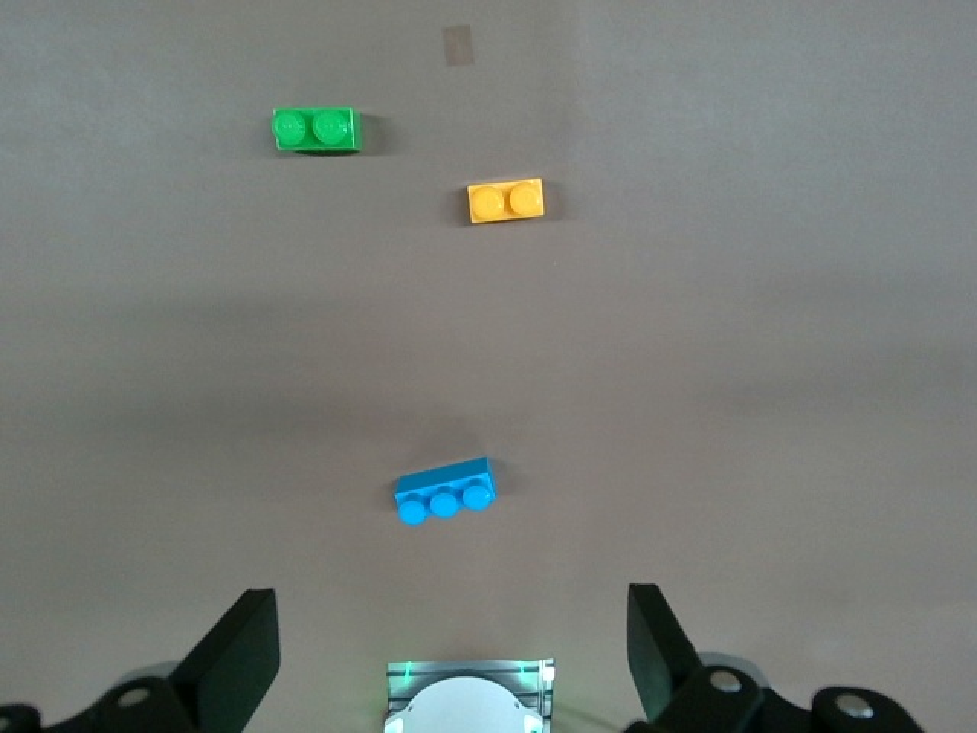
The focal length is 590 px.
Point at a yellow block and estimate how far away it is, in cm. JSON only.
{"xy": [506, 200], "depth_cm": 50.0}
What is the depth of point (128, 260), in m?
0.536
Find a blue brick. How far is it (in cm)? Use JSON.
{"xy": [444, 494], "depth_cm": 57.0}
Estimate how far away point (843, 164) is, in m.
0.535
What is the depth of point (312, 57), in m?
0.491
